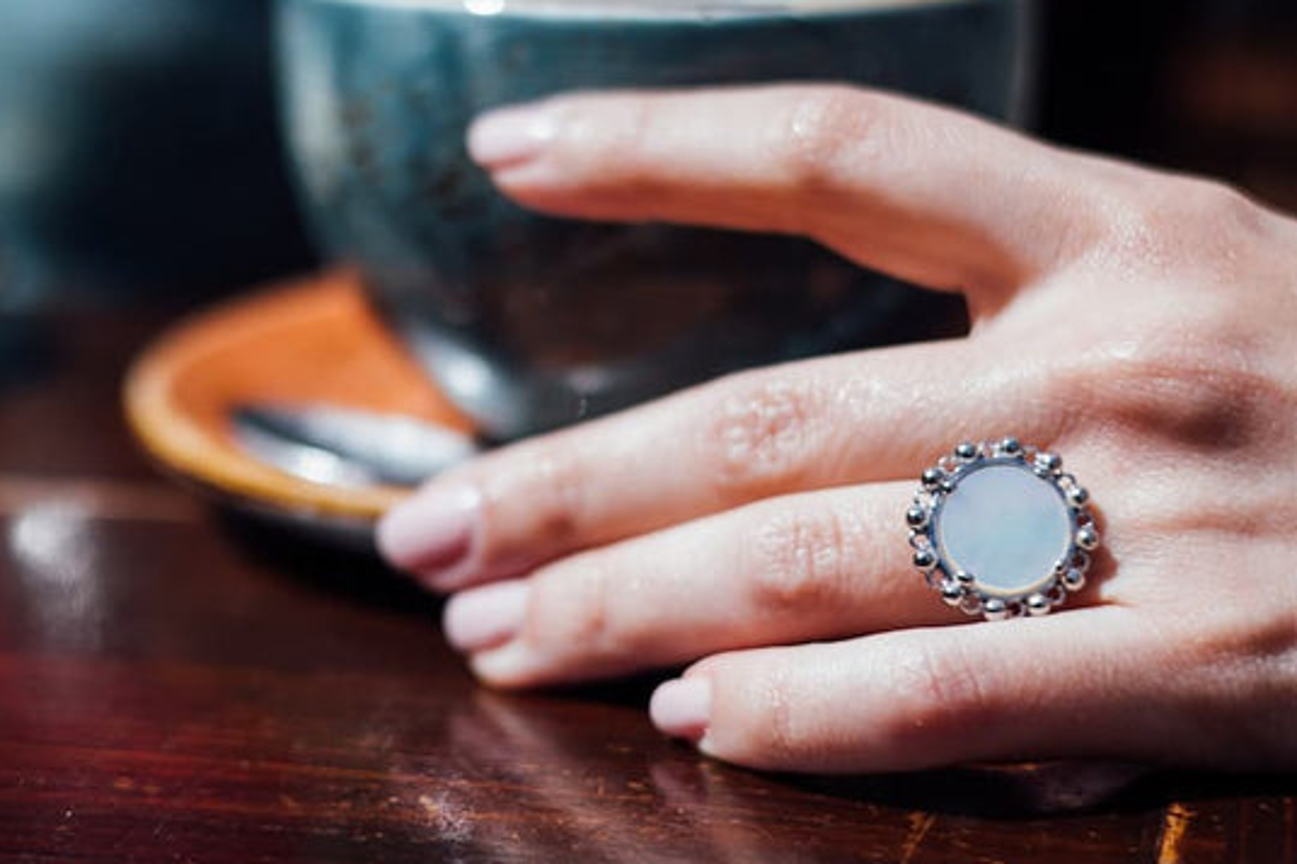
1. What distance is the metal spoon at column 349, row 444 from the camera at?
47.6 centimetres
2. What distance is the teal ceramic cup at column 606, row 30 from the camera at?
43.6 centimetres
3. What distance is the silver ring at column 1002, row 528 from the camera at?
41.0 centimetres
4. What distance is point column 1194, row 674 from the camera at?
39.8 centimetres
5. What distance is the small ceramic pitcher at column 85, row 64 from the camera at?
58.5 centimetres
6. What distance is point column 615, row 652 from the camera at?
42.4 centimetres
